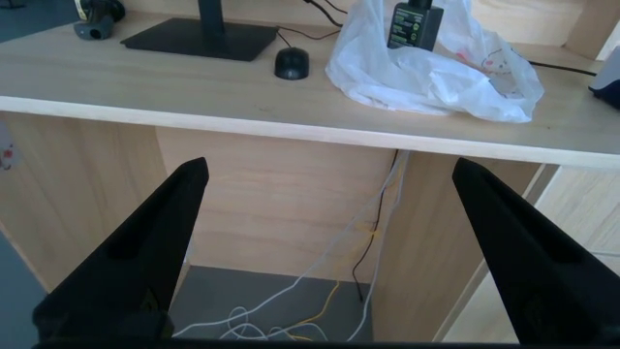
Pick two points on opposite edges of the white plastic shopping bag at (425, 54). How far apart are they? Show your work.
Physical size ≈ 28.9 cm
Edges: (336, 44), (531, 66)
Size in pixels = √((531 - 336)² + (66 - 44)²) = 196 px
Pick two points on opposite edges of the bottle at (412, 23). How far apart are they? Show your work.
Physical size ≈ 6.5 cm
Edges: (392, 22), (439, 26)
Size in pixels = √((439 - 392)² + (26 - 22)²) = 47 px
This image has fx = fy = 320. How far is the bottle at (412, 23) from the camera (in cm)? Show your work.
Distance = focal length · physical size / size in pixels = 320 · 6.5 / 47 = 44.3 cm
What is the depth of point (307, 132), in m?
0.350
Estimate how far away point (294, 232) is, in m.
1.124
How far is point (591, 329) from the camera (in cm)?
6.5
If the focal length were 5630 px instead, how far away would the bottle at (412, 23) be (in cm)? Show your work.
Distance = focal length · physical size / size in pixels = 5630 · 6.5 / 47 = 778.6 cm
